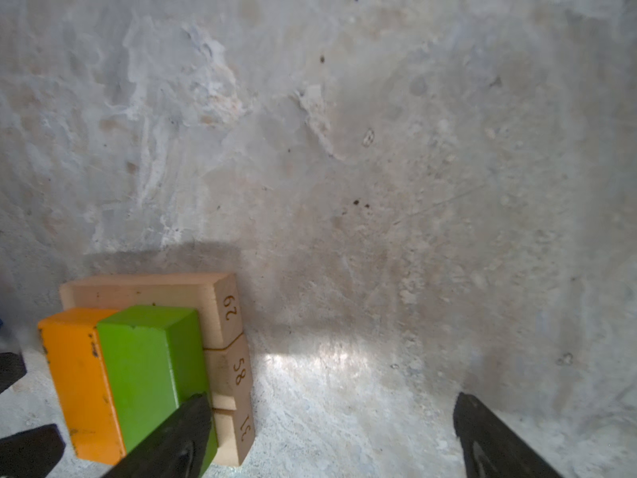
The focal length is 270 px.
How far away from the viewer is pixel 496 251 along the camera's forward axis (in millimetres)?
85

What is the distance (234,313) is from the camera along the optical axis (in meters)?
0.109

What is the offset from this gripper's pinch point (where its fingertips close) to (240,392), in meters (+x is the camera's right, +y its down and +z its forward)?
(-0.035, 0.002, 0.017)

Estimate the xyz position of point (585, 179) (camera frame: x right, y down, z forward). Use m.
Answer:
(0.078, -0.016, 0.076)

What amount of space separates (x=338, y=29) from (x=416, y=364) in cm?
11.0

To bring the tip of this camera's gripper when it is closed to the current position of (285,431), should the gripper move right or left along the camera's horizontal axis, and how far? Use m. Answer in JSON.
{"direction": "left", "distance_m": 0.018}

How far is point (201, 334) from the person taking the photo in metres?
0.102

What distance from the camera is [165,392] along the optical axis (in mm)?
91

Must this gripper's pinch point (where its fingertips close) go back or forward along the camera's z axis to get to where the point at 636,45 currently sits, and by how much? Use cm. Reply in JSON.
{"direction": "back", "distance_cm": 2.1}

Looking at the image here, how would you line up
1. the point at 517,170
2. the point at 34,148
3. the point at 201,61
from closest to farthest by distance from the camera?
the point at 517,170 → the point at 201,61 → the point at 34,148

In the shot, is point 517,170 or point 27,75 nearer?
point 517,170

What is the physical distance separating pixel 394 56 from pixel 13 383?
236 millimetres

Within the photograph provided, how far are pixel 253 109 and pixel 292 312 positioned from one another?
0.236 ft

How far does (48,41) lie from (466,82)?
155 millimetres

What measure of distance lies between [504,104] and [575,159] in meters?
0.025

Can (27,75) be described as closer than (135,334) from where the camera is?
No

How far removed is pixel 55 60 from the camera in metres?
0.116

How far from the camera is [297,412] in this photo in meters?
0.114

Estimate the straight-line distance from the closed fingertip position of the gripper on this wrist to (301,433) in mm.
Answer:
37

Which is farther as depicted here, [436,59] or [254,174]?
[254,174]

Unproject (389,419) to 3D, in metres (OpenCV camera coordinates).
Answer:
(0.029, 0.069, 0.104)

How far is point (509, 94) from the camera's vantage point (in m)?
0.078

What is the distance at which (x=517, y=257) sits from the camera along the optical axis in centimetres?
8.4

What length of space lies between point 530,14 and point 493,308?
80 millimetres

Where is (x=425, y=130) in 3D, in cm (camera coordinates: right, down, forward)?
(3.4, -3.2, 8.5)

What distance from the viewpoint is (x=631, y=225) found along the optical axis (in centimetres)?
7.5

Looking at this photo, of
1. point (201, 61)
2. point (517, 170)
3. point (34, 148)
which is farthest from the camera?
point (34, 148)
